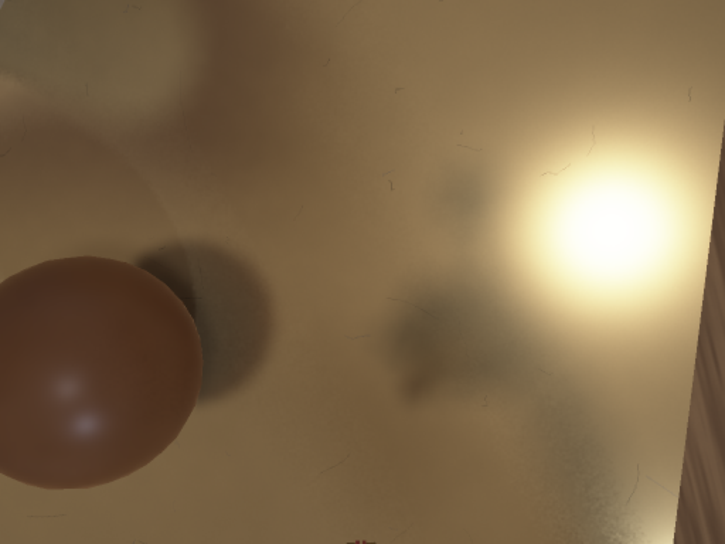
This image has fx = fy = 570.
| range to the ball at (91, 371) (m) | 0.139 |
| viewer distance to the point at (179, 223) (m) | 0.193 |
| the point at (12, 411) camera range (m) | 0.136 |
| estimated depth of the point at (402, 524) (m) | 0.192 |
